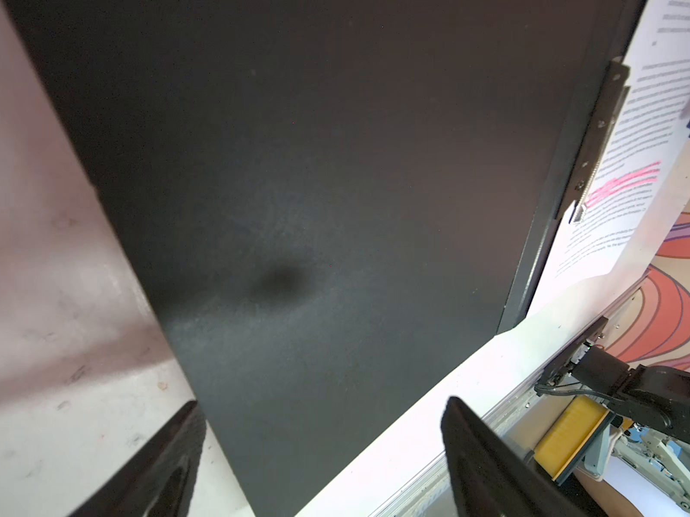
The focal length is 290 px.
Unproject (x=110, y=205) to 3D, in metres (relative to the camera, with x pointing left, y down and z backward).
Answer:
(0.061, -0.013, -0.070)

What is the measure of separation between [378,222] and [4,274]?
114 millimetres

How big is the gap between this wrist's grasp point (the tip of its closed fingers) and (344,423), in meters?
0.100

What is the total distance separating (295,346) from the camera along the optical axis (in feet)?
0.417

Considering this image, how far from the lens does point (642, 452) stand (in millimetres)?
1135

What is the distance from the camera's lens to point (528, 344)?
0.374 metres

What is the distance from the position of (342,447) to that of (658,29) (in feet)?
1.076

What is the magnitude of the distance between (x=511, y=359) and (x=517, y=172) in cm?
26.2

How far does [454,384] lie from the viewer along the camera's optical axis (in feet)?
0.916

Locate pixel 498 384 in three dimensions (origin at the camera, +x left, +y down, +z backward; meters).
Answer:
(-0.187, 0.146, -0.379)

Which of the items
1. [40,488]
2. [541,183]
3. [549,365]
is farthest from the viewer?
[549,365]

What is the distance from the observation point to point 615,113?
21.1cm

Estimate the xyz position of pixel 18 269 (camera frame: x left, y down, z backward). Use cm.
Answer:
(8.2, 0.3, -6.5)

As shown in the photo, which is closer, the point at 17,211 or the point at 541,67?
the point at 17,211

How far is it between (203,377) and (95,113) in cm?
9.0

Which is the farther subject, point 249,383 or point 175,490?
point 249,383

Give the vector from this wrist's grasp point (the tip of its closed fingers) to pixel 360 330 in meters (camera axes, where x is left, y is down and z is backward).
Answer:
(-0.017, -0.016, -0.052)

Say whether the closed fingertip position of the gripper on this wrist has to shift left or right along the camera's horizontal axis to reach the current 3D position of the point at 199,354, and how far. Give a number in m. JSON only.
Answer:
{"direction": "left", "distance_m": 0.045}

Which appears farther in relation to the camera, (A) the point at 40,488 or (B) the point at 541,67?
(B) the point at 541,67

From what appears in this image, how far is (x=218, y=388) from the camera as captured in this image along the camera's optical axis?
116mm

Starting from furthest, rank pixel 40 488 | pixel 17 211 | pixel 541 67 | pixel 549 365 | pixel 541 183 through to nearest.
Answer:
pixel 549 365 > pixel 541 183 > pixel 541 67 > pixel 40 488 > pixel 17 211

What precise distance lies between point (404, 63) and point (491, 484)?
11.4 cm

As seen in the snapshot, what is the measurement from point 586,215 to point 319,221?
0.279m

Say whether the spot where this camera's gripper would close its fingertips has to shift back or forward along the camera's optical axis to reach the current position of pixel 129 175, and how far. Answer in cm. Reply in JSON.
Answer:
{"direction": "back", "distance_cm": 2.6}

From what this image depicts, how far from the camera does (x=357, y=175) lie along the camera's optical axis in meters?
0.104

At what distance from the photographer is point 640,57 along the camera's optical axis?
206 mm

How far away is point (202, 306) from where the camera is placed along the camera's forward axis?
3.80 inches
